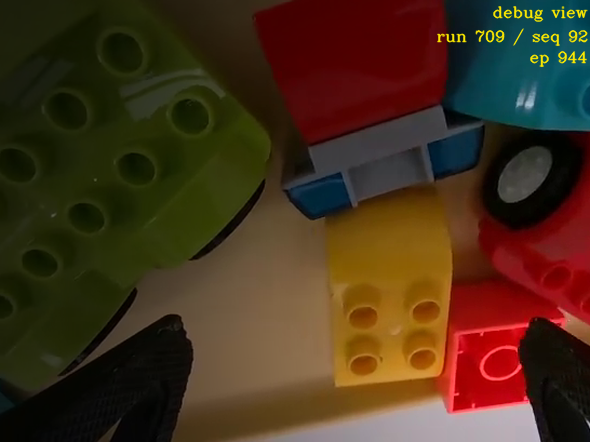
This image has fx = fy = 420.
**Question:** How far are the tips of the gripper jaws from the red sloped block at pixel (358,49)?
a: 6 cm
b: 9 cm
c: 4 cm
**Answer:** a

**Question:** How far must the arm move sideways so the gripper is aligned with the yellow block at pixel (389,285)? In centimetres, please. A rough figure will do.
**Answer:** Right by 1 cm.

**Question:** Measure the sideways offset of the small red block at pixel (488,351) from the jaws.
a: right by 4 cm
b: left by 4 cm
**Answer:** a

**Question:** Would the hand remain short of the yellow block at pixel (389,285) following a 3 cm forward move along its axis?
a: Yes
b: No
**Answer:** b

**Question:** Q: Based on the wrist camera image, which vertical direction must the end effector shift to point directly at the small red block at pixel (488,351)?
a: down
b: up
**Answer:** a

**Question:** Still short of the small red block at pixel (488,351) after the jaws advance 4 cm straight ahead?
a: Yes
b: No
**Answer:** b

